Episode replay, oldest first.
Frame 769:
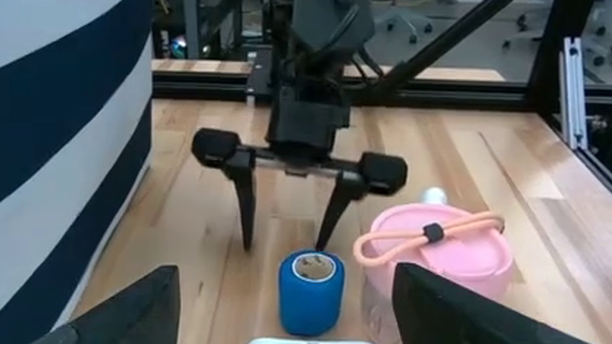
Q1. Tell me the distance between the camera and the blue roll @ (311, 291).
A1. About 335 mm

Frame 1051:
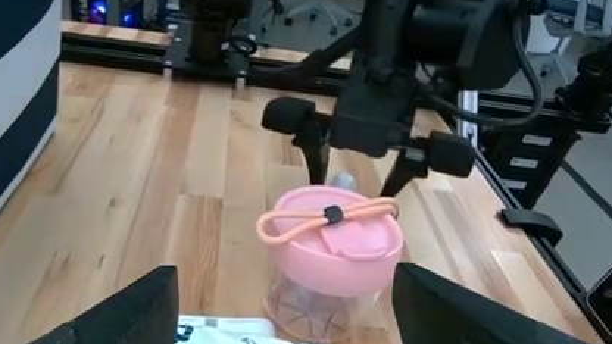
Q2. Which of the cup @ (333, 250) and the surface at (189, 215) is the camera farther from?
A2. The surface at (189, 215)

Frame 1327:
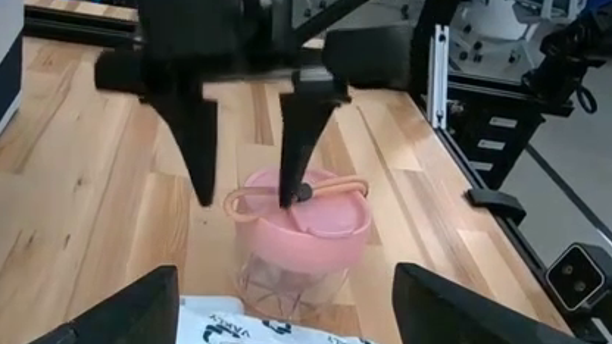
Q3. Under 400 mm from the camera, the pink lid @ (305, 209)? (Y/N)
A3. Y

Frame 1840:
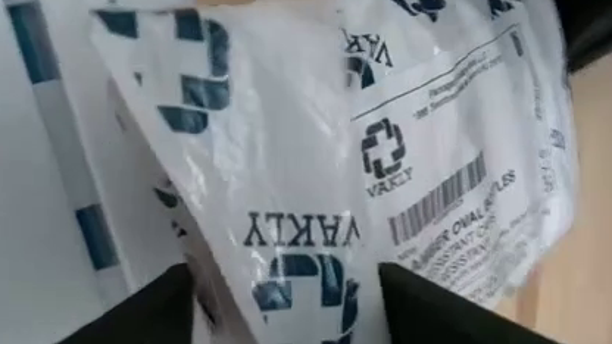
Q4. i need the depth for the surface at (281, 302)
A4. About 88 mm

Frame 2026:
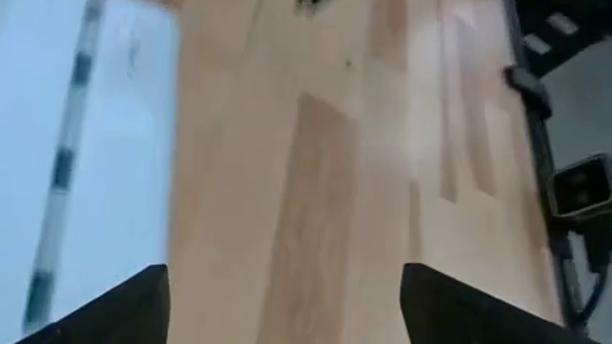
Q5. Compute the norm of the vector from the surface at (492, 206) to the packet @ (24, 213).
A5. About 344 mm

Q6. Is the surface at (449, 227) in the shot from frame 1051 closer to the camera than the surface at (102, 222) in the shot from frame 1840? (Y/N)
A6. N

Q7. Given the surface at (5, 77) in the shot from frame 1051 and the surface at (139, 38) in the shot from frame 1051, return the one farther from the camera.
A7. The surface at (139, 38) in the shot from frame 1051

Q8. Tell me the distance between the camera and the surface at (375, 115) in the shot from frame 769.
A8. About 752 mm

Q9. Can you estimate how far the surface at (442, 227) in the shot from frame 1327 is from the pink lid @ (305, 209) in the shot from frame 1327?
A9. About 242 mm

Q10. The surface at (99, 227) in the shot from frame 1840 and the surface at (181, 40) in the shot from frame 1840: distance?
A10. About 55 mm

